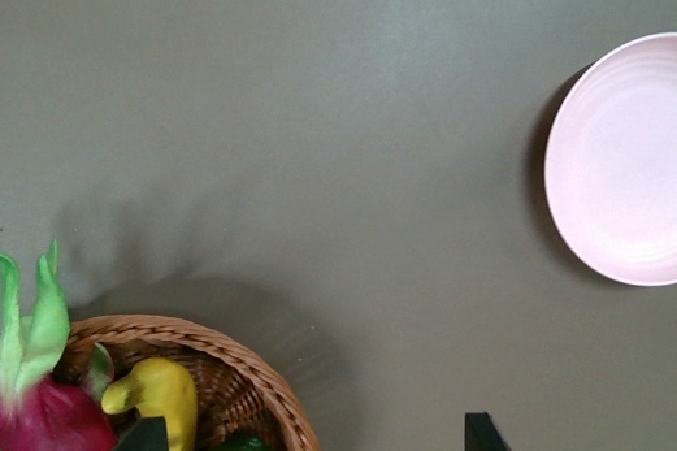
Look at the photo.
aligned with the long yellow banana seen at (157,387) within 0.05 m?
no

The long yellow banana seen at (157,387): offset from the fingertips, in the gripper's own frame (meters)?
Move the gripper 0.111 m left, 0.053 m down and 0.152 m forward.

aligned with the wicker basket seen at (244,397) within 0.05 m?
no

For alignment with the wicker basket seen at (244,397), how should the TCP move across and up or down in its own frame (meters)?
The in-plane displacement from the gripper axis to the wicker basket seen at (244,397) amounts to 0.071 m left and 0.092 m down.

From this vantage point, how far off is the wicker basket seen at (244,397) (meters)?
0.399 m, roughly.

